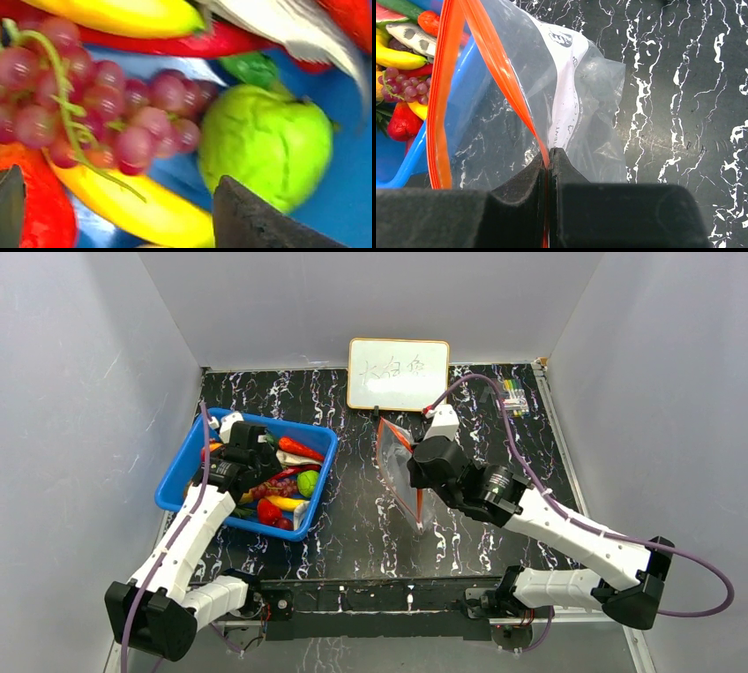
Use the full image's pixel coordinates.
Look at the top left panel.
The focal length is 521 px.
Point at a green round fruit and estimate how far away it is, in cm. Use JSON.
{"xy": [265, 144], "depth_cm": 24.1}
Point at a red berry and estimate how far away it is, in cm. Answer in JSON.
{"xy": [43, 213], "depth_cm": 24.8}
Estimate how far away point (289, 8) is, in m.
0.24
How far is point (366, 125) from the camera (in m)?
0.27
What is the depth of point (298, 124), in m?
0.24
